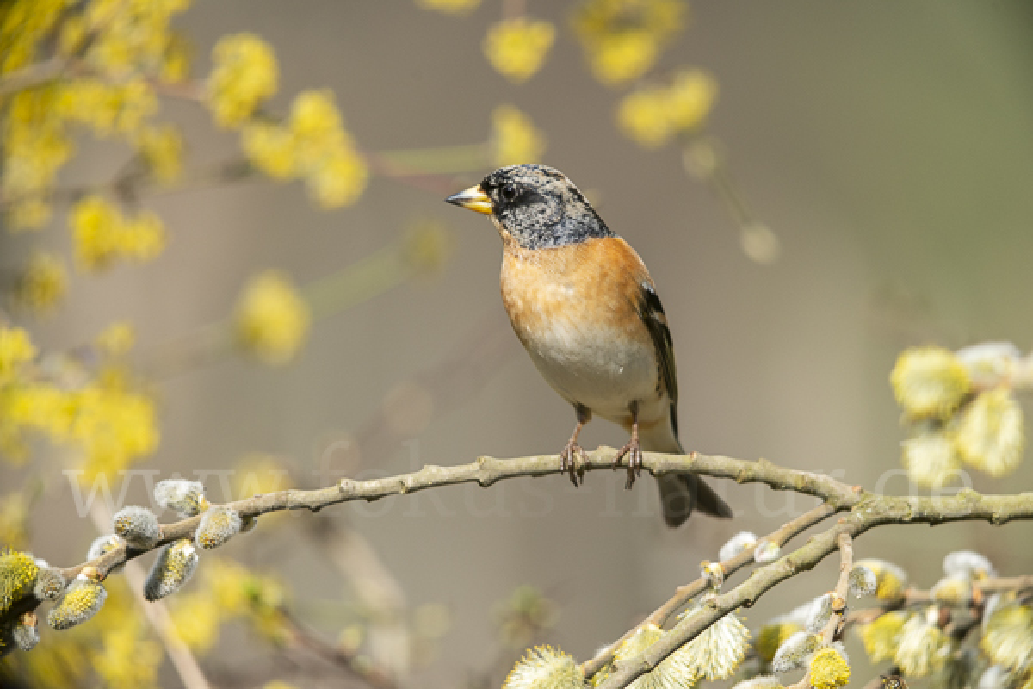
- Need the closer of the twig at (705, 584) and the spot at (636, 55) to the camera.
A: the spot at (636, 55)
B: the twig at (705, 584)
- B
- how far away is the spot at (550, 211) from the camera in this shot
A: 4.572 m
B: 2.353 m
C: 0.623 m
D: 1.211 m
- C
- For the log: distance between the branch at (494, 474) and the twig at (705, 584)?
A: 0.149 m
B: 0.087 m
- B
- What's nearer the camera in this picture, the branch at (494, 474) or the spot at (109, 236)?
A: the spot at (109, 236)
B: the branch at (494, 474)
- B
- Quick one: depth of the spot at (236, 99)?
A: 0.864 m
B: 1.305 m
C: 0.379 m
D: 0.572 m
- D
